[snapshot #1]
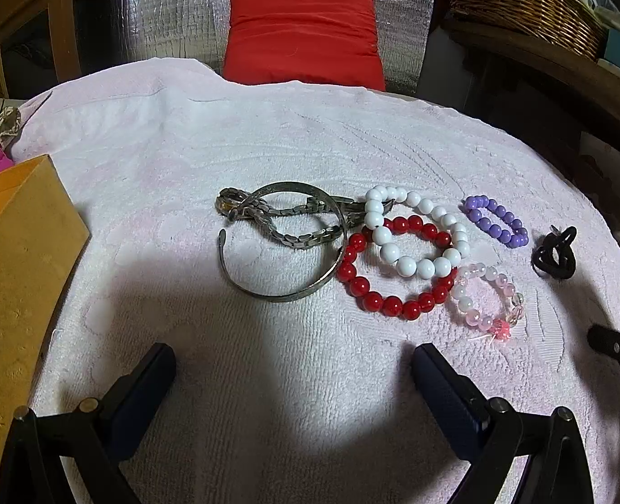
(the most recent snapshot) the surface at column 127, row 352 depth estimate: 95 millimeters.
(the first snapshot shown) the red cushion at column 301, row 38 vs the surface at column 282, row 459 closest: The surface at column 282, row 459.
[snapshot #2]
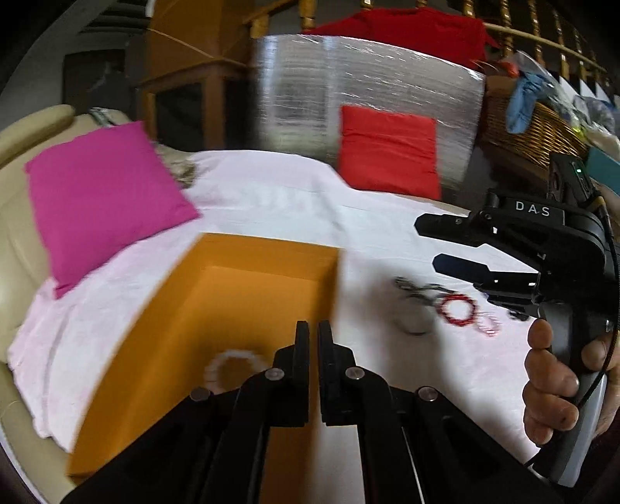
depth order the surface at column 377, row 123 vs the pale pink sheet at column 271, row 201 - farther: The surface at column 377, row 123.
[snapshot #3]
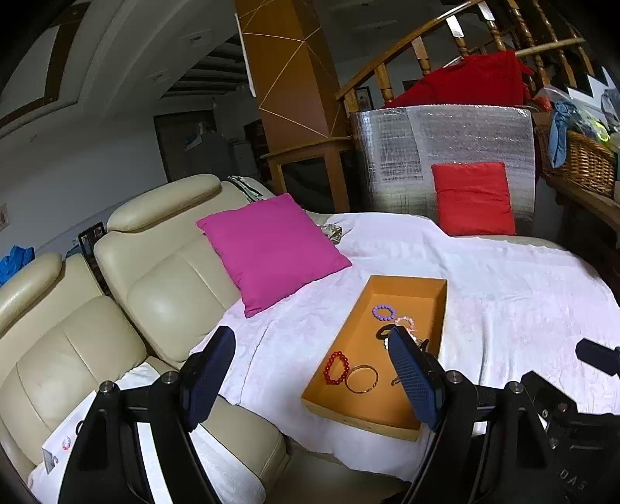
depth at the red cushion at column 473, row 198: 884 millimeters.
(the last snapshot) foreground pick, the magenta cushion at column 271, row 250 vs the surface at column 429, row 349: The surface at column 429, row 349.
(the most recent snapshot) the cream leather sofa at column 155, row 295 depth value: 609 millimeters.
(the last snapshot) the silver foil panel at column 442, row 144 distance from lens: 961 millimeters.
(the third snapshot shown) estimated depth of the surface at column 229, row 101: 4101 millimeters.
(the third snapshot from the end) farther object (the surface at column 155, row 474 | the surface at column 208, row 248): The surface at column 208, row 248.
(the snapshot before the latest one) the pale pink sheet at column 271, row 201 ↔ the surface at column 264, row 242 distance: 291 millimeters.
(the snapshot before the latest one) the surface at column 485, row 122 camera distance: 640 millimeters.
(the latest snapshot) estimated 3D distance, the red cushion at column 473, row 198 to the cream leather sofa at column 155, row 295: 1320 millimeters.
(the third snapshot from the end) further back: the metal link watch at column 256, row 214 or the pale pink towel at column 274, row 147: The pale pink towel.
